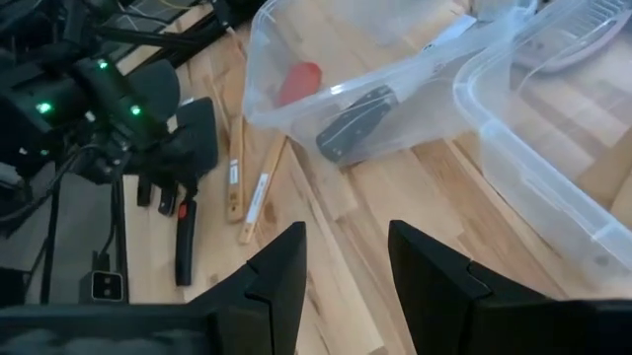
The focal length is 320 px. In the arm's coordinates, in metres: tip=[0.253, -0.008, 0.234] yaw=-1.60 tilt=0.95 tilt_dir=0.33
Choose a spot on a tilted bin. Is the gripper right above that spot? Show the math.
Tilted bin: pixel (375, 89)
Where the gripper would land: (444, 308)
Error right in the picture: about -0.010 m
Error up in the picture: about 0.160 m
Picture right, in the arm's axes = (cos(yaw), sin(yaw)) = (cos(-1.60), sin(-1.60)) = (-0.029, -1.000)
Picture up, in the arm's axes = (-sin(yaw), cos(yaw)) = (1.000, -0.029)
Move = error right * picture right + error up * picture up = -0.010 * (-0.029, -1.000) + 0.160 * (1.000, -0.029) = (0.160, 0.005) m
Target = tip + move = (0.253, -0.008) + (0.160, 0.005) = (0.413, -0.003) m
Distance to move = sqrt(0.160^2 + 0.005^2) = 0.160 m
Lined up (within 0.02 m)? 0.160 >= 0.02, so no
